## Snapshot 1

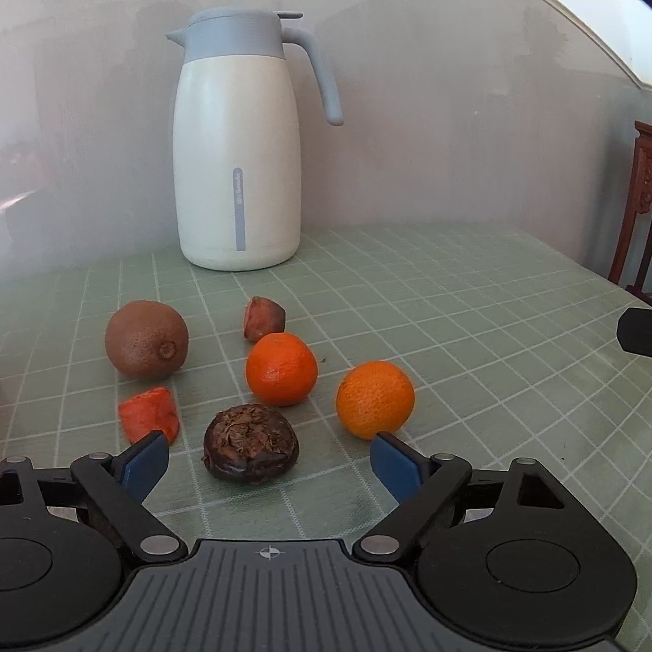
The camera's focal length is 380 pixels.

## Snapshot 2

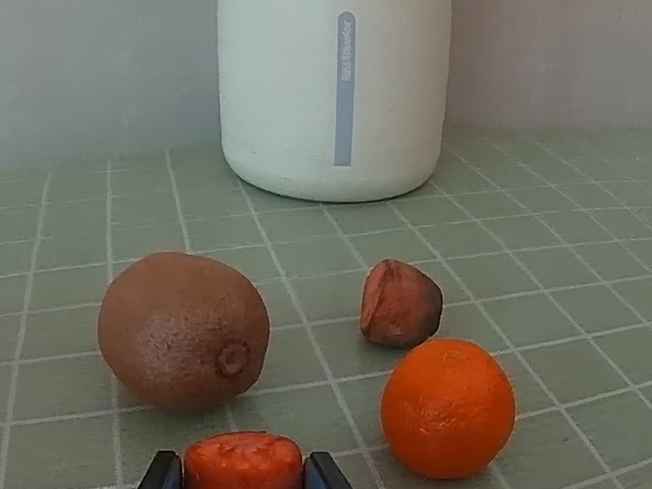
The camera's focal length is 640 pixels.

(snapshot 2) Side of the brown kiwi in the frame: left.
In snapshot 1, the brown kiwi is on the left.
